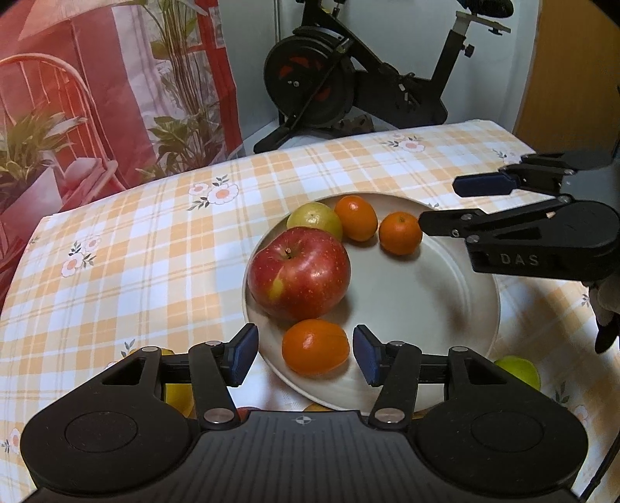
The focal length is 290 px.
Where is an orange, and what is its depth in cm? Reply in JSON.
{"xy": [315, 346], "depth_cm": 16.9}
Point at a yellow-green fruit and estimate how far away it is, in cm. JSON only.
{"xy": [315, 219], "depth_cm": 22.1}
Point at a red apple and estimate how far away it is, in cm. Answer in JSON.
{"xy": [298, 271], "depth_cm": 17.2}
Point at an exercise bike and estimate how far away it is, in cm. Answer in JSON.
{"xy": [349, 77], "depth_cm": 101.6}
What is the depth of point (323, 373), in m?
0.17
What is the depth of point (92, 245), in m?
0.29
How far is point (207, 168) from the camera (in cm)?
37.5
